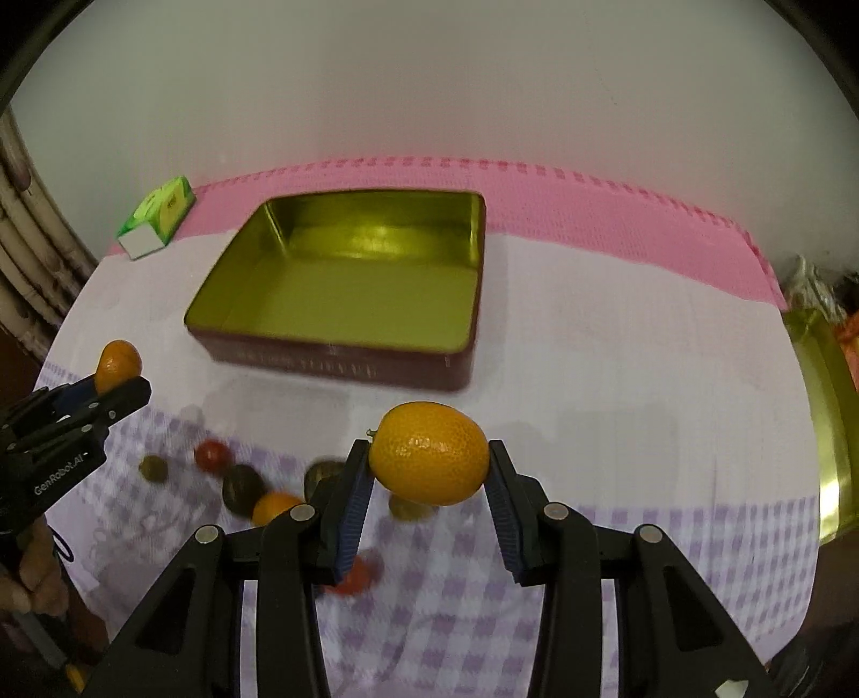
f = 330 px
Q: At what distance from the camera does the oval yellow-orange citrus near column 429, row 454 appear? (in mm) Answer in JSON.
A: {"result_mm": 102}
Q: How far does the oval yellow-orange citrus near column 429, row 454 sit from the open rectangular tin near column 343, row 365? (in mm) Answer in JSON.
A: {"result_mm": 133}
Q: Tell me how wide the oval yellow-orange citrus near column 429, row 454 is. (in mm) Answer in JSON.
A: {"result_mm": 39}
